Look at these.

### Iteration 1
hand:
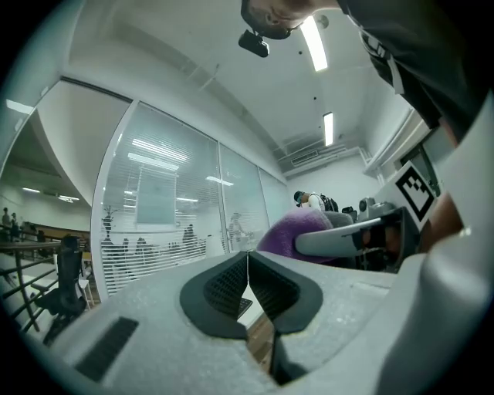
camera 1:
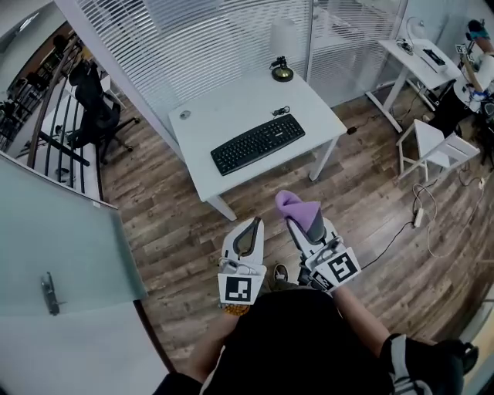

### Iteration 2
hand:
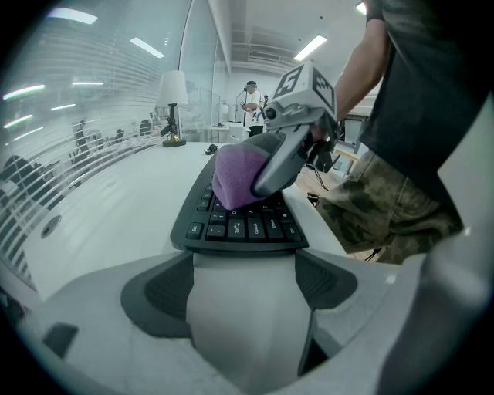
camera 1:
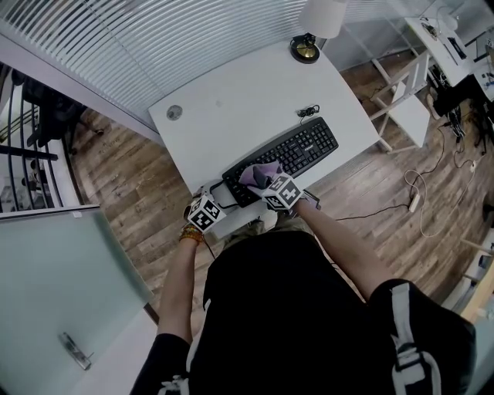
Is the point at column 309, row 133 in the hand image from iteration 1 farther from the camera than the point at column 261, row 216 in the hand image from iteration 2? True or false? True
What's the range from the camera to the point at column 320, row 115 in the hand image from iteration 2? Approx. 0.11 meters
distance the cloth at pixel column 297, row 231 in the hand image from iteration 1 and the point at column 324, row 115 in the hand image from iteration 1 Approx. 2.55 meters
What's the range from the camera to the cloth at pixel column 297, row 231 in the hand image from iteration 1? Approx. 0.14 meters
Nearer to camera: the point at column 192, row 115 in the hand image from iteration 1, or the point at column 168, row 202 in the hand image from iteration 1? The point at column 168, row 202 in the hand image from iteration 1
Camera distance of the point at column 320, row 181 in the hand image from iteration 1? Approx. 3.38 meters
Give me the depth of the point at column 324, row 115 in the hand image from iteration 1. Approx. 1.66 meters
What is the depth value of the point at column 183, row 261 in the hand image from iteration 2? Approx. 0.06 meters
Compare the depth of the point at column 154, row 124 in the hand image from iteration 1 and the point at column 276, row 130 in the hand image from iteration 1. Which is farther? The point at column 276, row 130 in the hand image from iteration 1
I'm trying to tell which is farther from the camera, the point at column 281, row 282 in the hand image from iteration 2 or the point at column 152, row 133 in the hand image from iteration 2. The point at column 152, row 133 in the hand image from iteration 2
